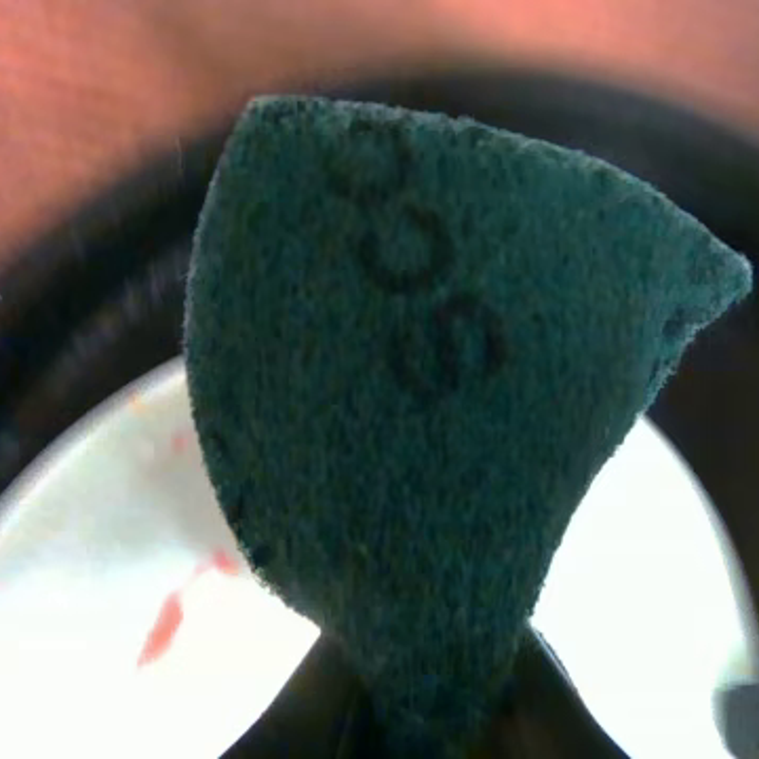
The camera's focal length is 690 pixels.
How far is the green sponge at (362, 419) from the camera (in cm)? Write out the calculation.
Physical size ~ 5.2 cm
Endpoints: (264, 581), (531, 142)
Size in pixels = sqrt((531 - 264)**2 + (581 - 142)**2) = 514 px
Distance = focal length * physical size / size in pixels = 690 * 5.2 / 514 = 7.0 cm
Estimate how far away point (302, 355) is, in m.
0.066
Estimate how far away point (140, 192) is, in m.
0.164
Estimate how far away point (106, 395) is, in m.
0.151
